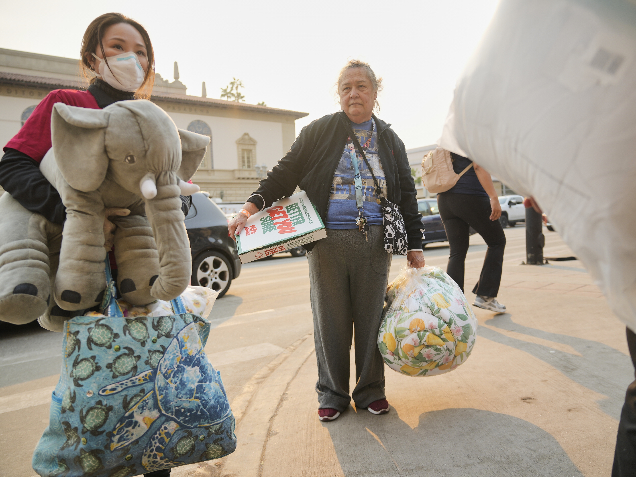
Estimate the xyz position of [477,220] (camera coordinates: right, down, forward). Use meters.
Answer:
(1.42, -0.16, 4.11)

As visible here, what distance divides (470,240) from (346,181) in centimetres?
1622

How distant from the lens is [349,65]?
8.73 ft

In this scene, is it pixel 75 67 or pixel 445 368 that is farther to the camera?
pixel 75 67

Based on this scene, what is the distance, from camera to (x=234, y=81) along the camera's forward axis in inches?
2016

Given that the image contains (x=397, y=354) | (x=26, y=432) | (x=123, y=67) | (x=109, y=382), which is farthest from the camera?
(x=26, y=432)

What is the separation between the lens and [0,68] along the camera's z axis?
101 feet

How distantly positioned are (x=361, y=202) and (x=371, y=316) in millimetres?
636

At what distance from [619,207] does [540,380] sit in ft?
7.26

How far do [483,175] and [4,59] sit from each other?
36696 millimetres

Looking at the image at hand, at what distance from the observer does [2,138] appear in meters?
28.8

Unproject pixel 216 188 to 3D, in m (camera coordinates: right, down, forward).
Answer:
(-7.83, -3.90, 36.11)

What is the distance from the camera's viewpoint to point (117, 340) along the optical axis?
57.5 inches

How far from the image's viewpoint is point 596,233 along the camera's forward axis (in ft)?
3.04

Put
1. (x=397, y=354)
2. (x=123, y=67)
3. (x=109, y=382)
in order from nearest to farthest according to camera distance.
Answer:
(x=109, y=382) → (x=123, y=67) → (x=397, y=354)

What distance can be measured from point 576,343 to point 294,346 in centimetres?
229

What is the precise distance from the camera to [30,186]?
4.90 ft

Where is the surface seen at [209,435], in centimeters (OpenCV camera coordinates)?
(-36, 65, 154)

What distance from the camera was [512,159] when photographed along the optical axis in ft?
3.55

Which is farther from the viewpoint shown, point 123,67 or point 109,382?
point 123,67

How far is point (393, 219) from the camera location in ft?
8.29

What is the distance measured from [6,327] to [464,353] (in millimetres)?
5557

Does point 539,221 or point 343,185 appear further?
point 539,221
